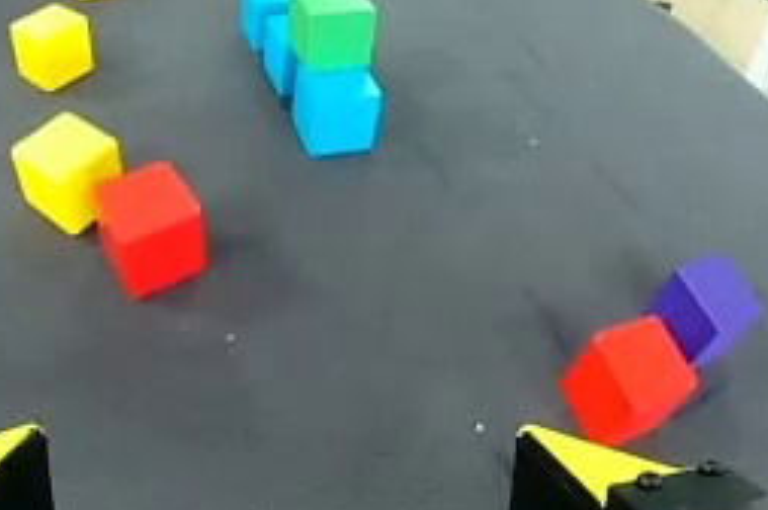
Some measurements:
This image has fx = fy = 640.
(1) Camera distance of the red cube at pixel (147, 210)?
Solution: ~20.6 cm
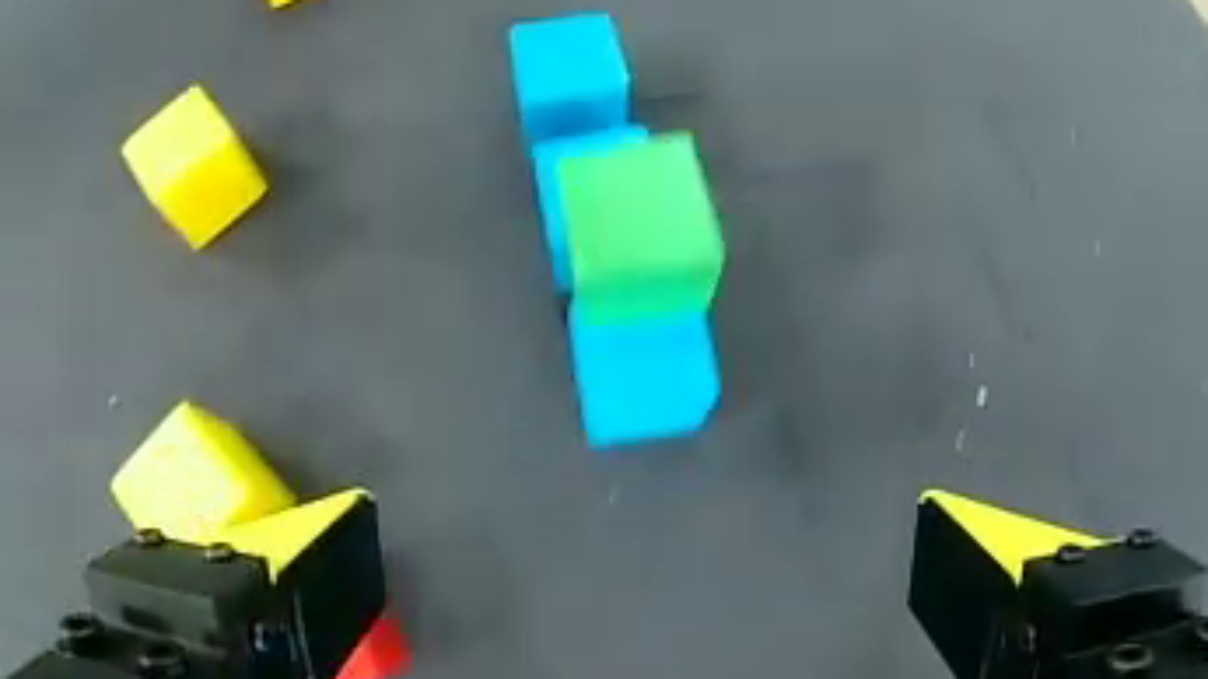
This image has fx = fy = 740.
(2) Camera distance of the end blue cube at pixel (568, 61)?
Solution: ~20.2 cm
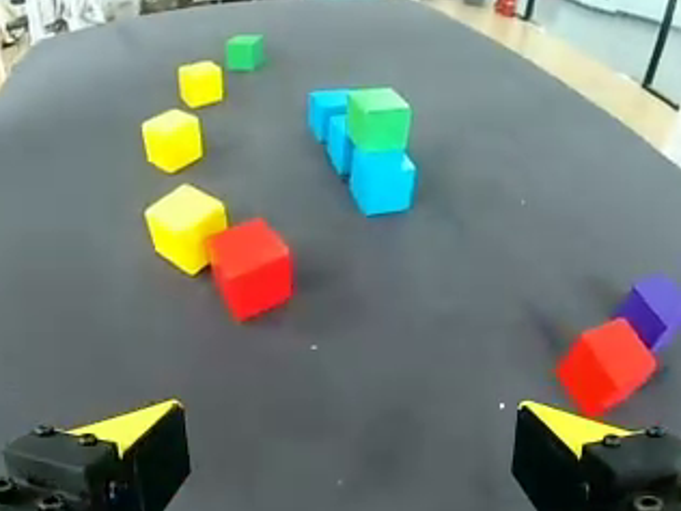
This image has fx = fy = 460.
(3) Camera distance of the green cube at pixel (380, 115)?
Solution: ~24.4 cm
